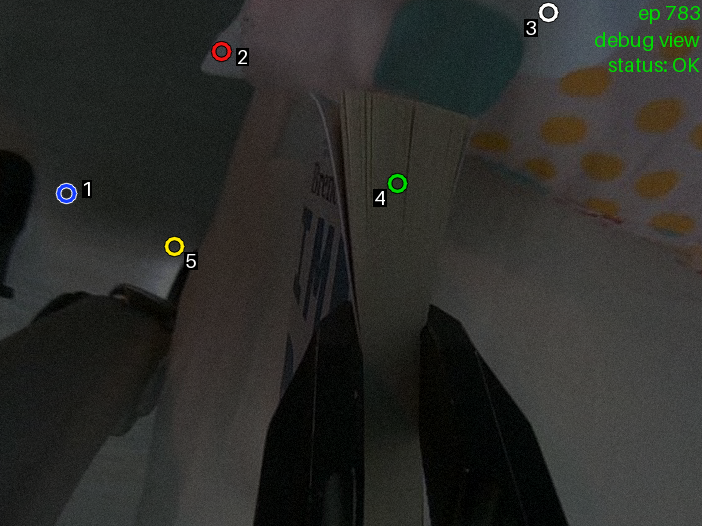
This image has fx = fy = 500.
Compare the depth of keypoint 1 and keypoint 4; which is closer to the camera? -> Keypoint 4.
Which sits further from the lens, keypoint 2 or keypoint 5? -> Keypoint 5.
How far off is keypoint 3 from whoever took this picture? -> 161 millimeters.
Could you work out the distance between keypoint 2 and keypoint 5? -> 474 millimeters.
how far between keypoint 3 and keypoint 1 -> 614 millimeters.
